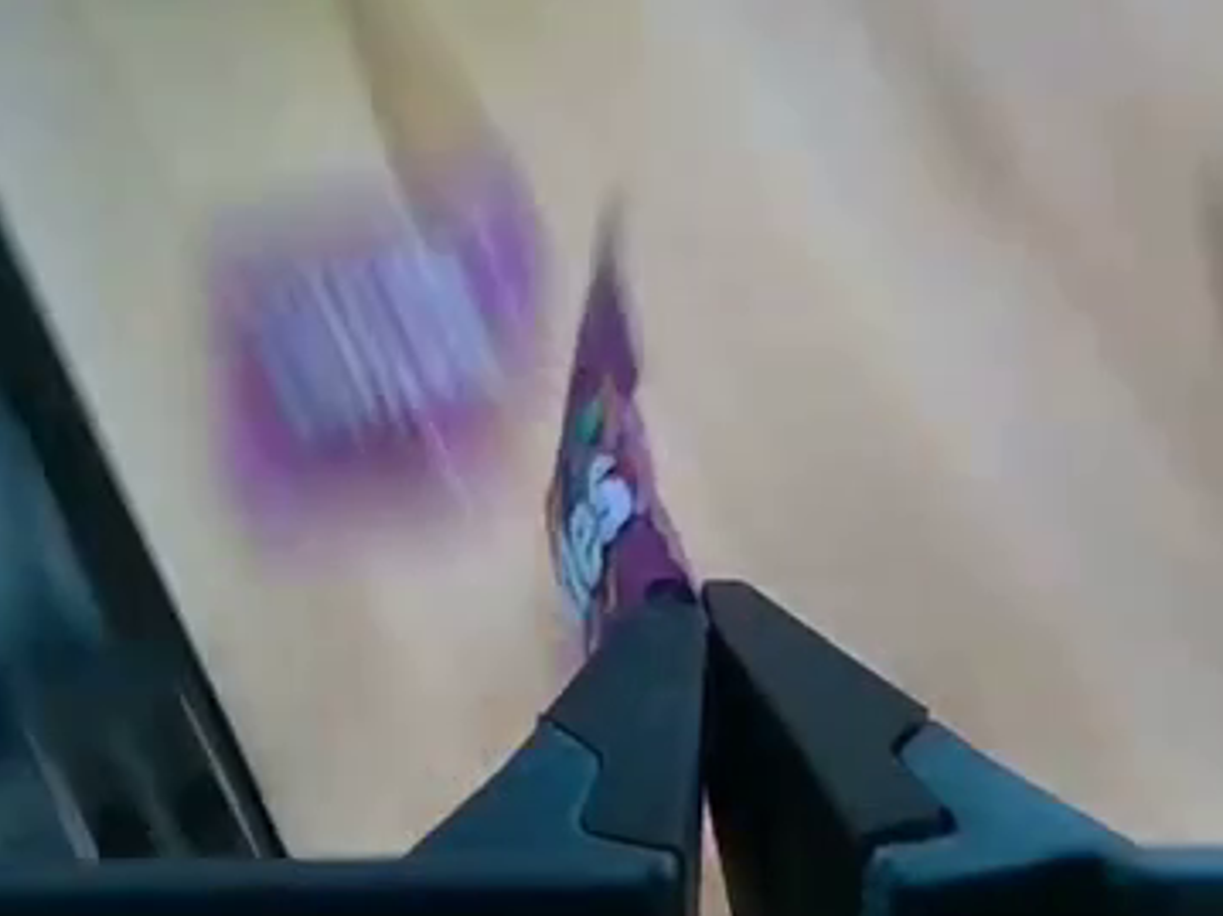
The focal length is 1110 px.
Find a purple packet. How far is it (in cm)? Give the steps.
Position in the image: (373, 332)
Edges: (346, 195), (415, 490)
Size in the image = √((415 − 346)² + (490 − 195)²) = 303 px
Actual size ≈ 7.7 cm
Distance from the camera = focal length × actual size / size in the image = 1110 × 7.7 / 303 = 28.2 cm
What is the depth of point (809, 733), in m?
0.073
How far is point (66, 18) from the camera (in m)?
0.312
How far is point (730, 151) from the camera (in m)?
0.249
